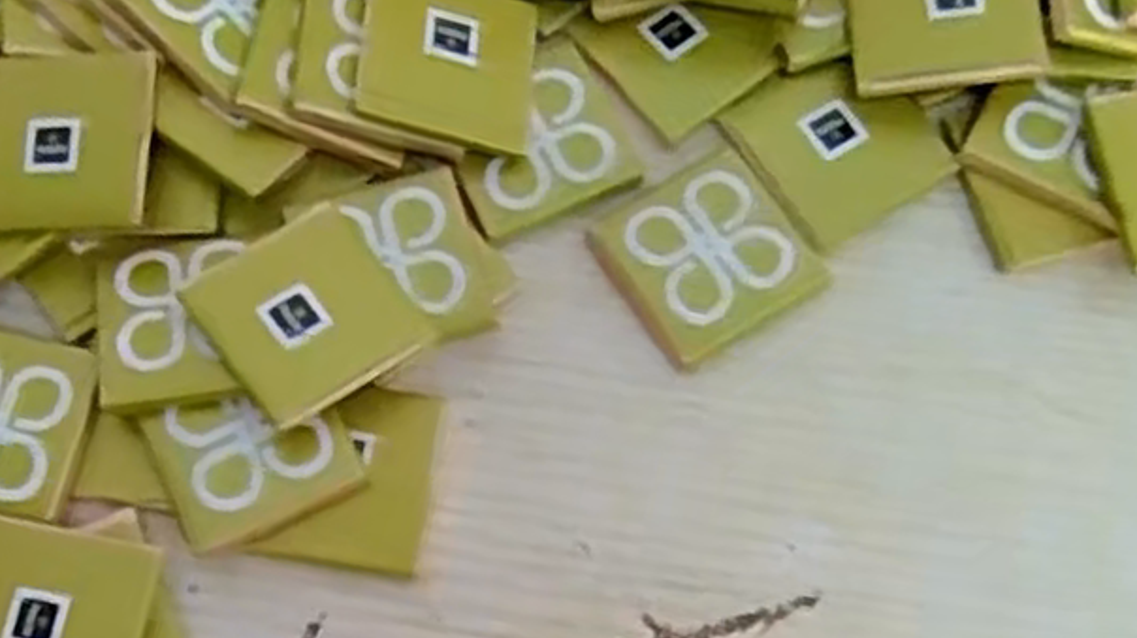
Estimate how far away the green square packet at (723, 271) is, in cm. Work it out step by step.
Edge pixels: (631, 309), (783, 208)
Physical size ≈ 3.7 cm
Size in pixels = √((783 − 631)² + (309 − 208)²) = 182 px
Focal length ≈ 1340 px
Distance from the camera = focal length × physical size / size in pixels = 1340 × 3.7 / 182 = 27.2 cm
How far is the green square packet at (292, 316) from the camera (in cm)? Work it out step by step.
Edge pixels: (227, 368), (385, 264)
Physical size ≈ 3.7 cm
Size in pixels = √((385 − 227)² + (368 − 264)²) = 189 px
Distance from the camera = focal length × physical size / size in pixels = 1340 × 3.7 / 189 = 26.2 cm
